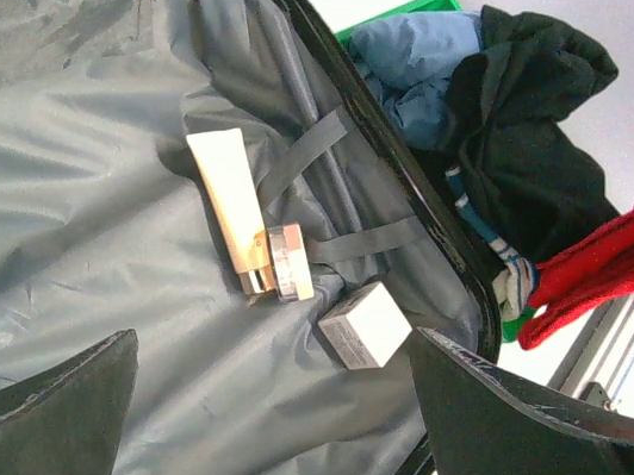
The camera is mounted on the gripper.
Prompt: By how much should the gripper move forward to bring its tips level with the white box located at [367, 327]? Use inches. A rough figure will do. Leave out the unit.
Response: 6

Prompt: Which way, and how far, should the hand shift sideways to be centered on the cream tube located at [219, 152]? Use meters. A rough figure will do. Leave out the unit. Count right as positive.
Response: -0.05

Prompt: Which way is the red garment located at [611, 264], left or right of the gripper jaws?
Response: right

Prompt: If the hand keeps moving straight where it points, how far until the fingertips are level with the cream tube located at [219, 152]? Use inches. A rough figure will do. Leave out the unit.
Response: 10

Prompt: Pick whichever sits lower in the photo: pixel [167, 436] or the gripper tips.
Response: pixel [167, 436]

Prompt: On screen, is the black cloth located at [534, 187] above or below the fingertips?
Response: above

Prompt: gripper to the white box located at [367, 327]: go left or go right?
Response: right

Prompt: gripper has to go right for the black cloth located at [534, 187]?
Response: yes

